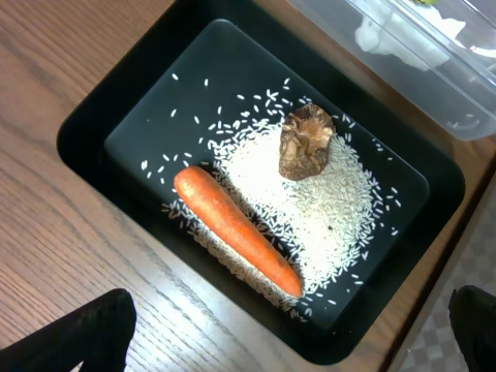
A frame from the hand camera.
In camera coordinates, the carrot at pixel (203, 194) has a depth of 25 centimeters.
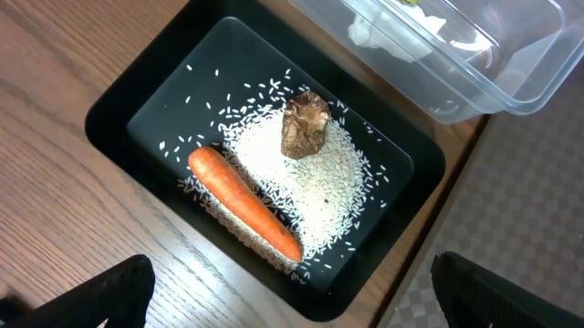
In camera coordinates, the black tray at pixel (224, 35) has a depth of 30 centimeters.
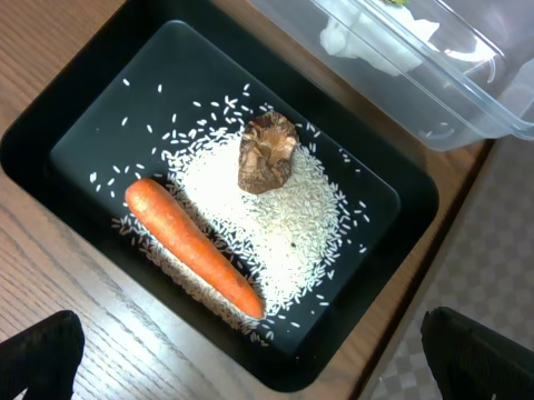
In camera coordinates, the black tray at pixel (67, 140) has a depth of 28 centimeters.
